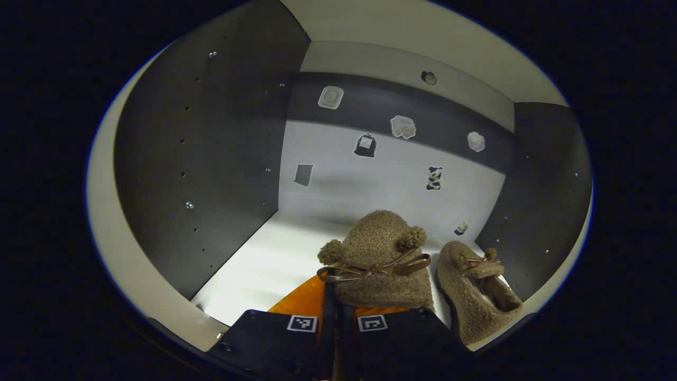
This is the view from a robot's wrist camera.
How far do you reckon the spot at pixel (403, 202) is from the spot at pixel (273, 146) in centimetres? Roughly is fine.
29

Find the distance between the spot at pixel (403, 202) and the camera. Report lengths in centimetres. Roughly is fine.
35

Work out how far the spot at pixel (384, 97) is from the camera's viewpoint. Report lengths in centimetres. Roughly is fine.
26

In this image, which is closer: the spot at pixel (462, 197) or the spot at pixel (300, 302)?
spot at pixel (300, 302)

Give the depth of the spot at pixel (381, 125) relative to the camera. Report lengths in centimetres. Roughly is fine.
29

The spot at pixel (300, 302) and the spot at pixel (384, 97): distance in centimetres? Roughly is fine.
35

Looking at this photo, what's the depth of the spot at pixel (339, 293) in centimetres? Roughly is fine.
9

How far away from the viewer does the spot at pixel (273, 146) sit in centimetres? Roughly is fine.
28

